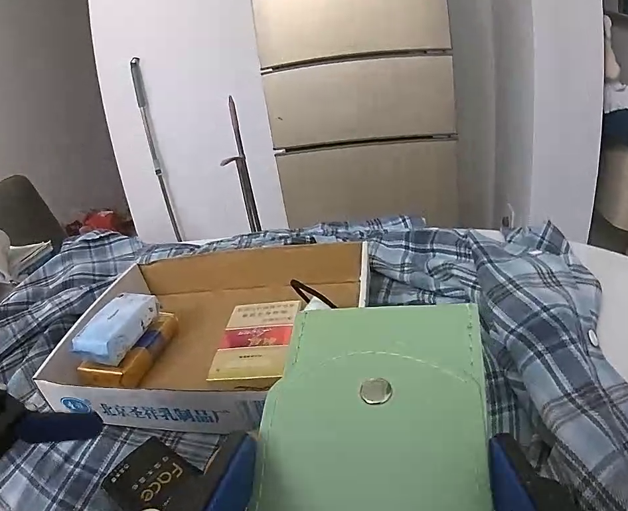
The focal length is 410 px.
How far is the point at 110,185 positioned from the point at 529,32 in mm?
3398

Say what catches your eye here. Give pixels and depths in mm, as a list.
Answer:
- green pouch [374, 446]: 106 mm

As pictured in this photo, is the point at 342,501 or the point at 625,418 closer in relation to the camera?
the point at 342,501

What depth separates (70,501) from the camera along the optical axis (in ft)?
0.63

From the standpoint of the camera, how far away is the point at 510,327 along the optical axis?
0.23 metres

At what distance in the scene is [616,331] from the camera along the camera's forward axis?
0.26 m

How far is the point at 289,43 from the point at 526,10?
2.329 feet

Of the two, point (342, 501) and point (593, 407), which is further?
point (593, 407)

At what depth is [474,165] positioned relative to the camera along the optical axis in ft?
5.25

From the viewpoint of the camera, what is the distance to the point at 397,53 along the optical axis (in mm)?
998

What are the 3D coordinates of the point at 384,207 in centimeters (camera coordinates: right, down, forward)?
(20.6, -14.4, 119.5)

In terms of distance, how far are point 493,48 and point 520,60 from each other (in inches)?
12.96

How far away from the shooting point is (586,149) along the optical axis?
1056 mm

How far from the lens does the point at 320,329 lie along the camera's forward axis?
5.79 inches

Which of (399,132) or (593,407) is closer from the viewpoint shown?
(593,407)

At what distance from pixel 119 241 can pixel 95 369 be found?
1.040 ft

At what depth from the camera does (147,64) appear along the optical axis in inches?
61.76

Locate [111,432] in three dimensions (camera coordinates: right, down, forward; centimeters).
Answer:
(-14.9, 11.7, 24.5)
